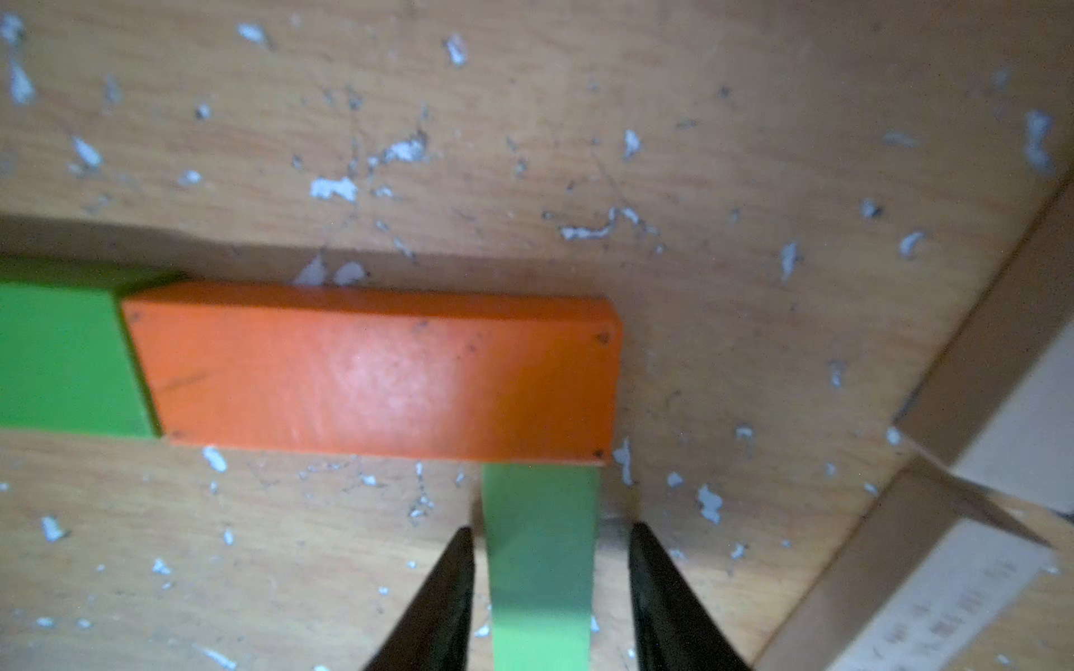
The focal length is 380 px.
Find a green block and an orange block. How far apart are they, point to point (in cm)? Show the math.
Green block: pixel (538, 499), depth ≈ 8.1 cm
Orange block: pixel (348, 371), depth ≈ 7.0 cm
Gap in the image plane ≈ 4.4 cm
Depth gap = 8.1 − 7.0 = 1.1 cm
Straight-line distance = √(gap in the image plane² + depth gap²) = √(4.4² + 1.1²) = 4.5 cm
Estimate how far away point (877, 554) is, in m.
0.09
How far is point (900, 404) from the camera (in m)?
0.08
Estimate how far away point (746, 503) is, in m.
0.09
